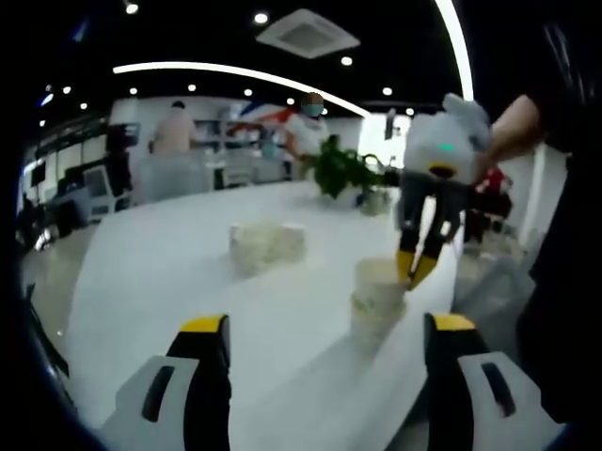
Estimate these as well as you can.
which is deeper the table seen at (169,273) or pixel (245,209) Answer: pixel (245,209)
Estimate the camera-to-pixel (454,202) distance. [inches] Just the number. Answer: 7.0
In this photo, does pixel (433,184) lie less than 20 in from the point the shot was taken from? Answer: Yep
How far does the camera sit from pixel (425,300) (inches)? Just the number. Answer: 14.3
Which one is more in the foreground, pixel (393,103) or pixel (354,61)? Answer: pixel (354,61)
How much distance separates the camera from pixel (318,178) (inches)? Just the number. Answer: 35.7
